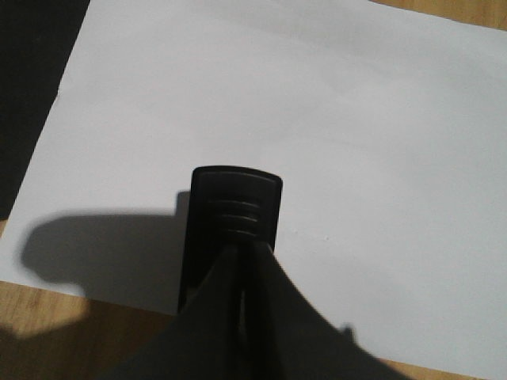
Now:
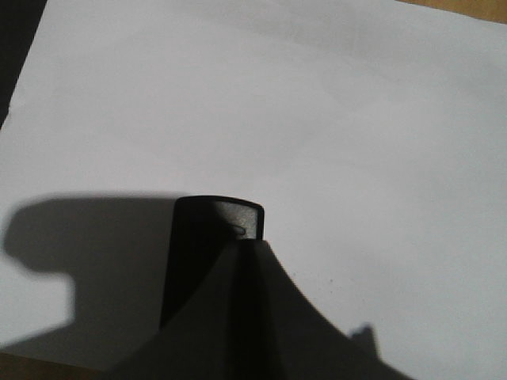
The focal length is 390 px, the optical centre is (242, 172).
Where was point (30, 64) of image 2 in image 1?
[75, 55]
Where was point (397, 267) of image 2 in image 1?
[385, 232]
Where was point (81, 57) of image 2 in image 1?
[117, 50]
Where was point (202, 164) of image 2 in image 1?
[218, 141]
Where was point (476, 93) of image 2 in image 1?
[456, 85]
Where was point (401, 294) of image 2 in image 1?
[388, 254]
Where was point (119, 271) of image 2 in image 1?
[147, 227]
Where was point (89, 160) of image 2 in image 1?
[123, 135]
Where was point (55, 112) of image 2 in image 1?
[96, 96]
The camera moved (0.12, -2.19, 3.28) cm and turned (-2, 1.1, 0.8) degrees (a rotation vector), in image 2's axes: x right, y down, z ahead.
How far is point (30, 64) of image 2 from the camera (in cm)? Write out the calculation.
In image 1: (75, 55)
Lens distortion: small
Corrected for the turn = (75, 55) rotated by (2, -1.1, -0.8) degrees = (62, 41)
Parallax in x = 62 - 30 = 32 px
Pixels from centre = 62 - 242 = -180 px
Depth = (focal length * move right - pixels from centre * move ahead) / parallax = (390 * 0.12 - (-180) * 3.28) / 32 = (46.8 - (-590.4)) / 32 = 637.2 / 32 = 19.9 cm
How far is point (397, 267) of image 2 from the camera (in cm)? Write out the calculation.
In image 1: (385, 232)
Lens distortion: small
Corrected for the turn = (385, 232) rotated by (2, -1.1, -0.8) degrees = (377, 216)
Parallax in y = 216 - 267 = -51 px
Pixels from centre = 216 - 172 = 44 px
Depth = (focal length * move down - pixels from centre * move ahead) / parallax = (390 * (-2.19) - 44 * 3.28) / (-51) = (-854.1 - 144.32) / (-51) = -998.42 / (-51) = 19.6 cm
